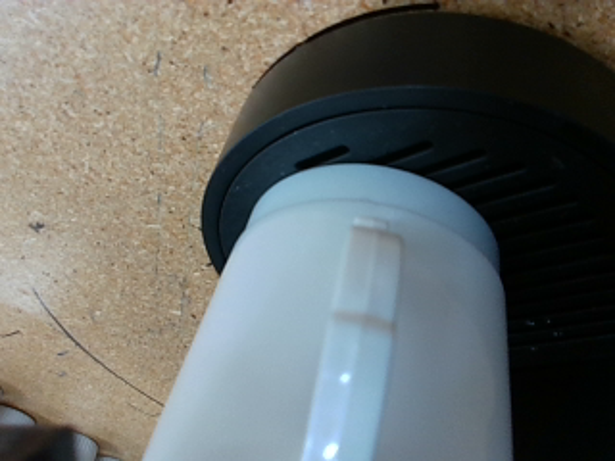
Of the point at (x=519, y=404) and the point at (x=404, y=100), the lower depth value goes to the point at (x=404, y=100).
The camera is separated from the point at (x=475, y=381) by 107 millimeters.
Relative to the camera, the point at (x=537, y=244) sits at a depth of 137 millimeters.
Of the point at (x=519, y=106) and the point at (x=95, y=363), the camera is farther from the point at (x=95, y=363).
